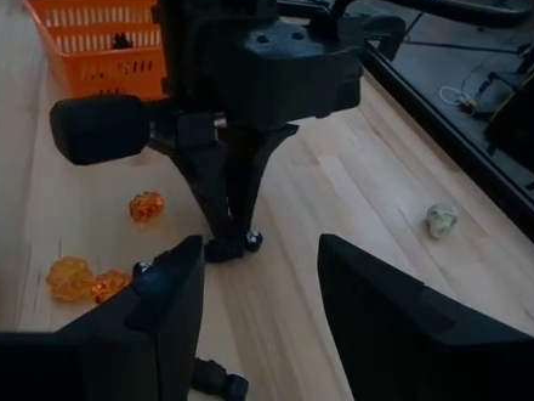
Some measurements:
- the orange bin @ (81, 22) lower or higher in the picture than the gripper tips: Higher.
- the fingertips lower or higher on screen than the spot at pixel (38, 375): Higher.
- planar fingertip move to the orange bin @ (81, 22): Left 0.147m, up 0.068m.
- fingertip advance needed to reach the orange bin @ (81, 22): 0.313m.
